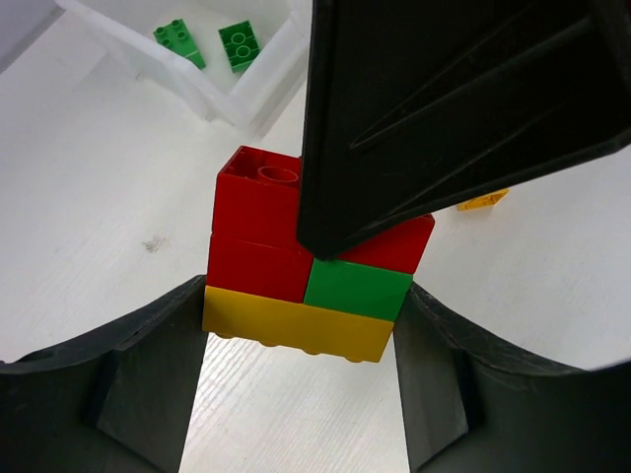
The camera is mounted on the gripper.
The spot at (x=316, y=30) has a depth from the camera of 7 cm.
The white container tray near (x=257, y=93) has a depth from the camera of 33 cm.
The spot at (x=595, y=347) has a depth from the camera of 29 cm.
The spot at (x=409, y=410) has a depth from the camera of 11 cm.
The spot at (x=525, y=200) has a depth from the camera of 32 cm.
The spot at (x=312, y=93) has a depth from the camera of 8 cm.
